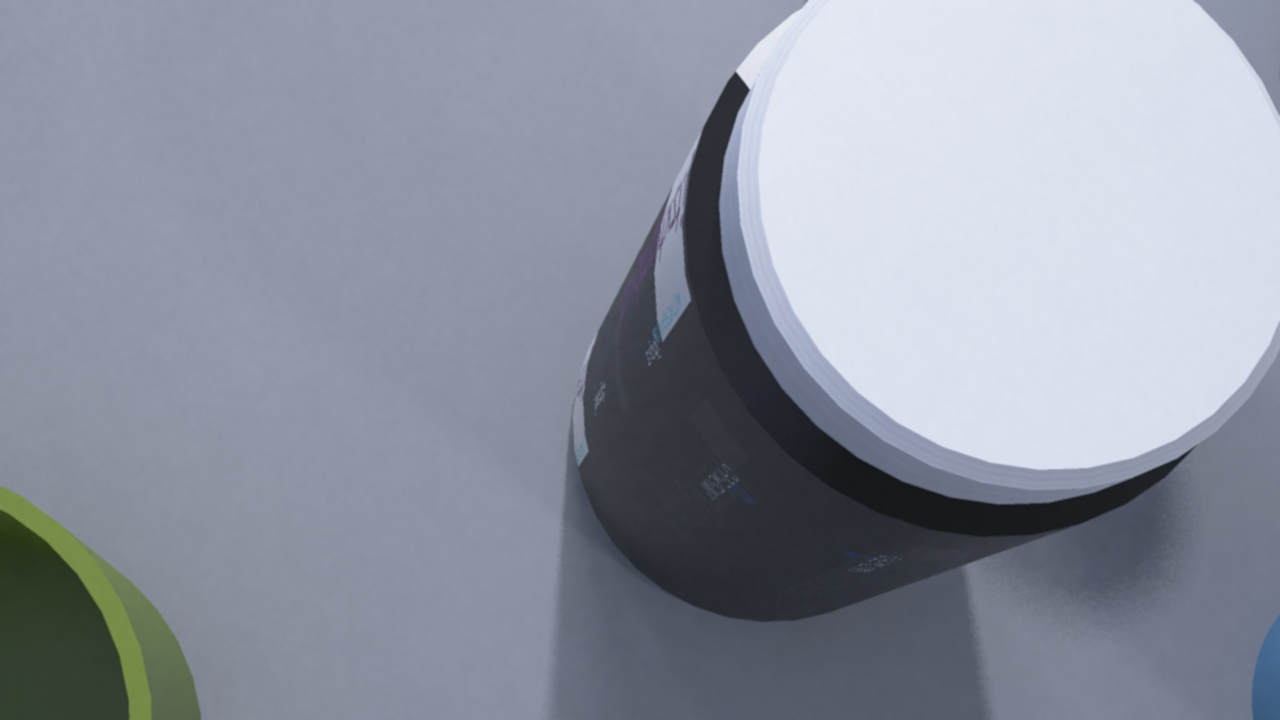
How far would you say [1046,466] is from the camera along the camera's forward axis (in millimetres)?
201

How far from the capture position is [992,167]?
0.208 meters

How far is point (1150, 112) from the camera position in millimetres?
213

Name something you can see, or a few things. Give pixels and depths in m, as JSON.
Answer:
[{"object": "jar", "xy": [933, 296], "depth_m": 0.203}]

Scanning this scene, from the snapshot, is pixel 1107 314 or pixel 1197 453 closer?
pixel 1107 314

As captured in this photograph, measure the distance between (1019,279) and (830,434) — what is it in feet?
0.092

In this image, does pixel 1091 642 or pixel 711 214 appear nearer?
pixel 711 214

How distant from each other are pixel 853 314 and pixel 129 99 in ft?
0.656

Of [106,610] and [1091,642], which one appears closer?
[106,610]

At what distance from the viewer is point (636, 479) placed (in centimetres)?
29.3

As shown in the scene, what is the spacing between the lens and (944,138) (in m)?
0.208

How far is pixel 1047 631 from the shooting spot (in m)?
0.355

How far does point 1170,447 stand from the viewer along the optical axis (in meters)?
0.204

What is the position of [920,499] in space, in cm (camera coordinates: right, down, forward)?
(3.4, 1.7, 21.6)

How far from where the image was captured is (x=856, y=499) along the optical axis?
0.713ft

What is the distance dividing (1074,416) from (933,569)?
0.194ft

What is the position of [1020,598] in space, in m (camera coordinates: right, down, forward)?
(0.075, 0.047, 0.356)
